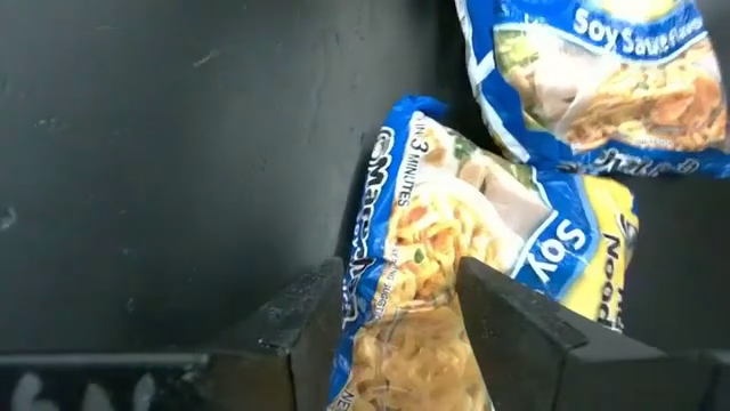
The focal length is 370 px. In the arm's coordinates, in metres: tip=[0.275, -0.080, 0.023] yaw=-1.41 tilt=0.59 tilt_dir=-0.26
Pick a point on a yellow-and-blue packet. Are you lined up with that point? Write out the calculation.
Yellow-and-blue packet: pixel (392, 247)
Where the gripper would land: (402, 273)
Offset right in the image ≈ -0.003 m
Offset up in the image ≈ 0.008 m
Image right, in the arm's axes = (cos(yaw), sin(yaw)) = (cos(-1.41), sin(-1.41)) = (0.160, -0.987)
Image up, in the arm's axes = (-sin(yaw), cos(yaw)) = (0.987, 0.160)
Move = offset right * image right + offset up * image up = -0.003 * (0.160, -0.987) + 0.008 * (0.987, 0.160) = (0.007, 0.004) m
Goal = tip + move = (0.275, -0.080) + (0.007, 0.004) = (0.282, -0.076) m
Distance to move = sqrt(0.007^2 + 0.004^2) = 0.008 m
Lined up (within 0.02 m)? 0.008 < 0.02, so yes
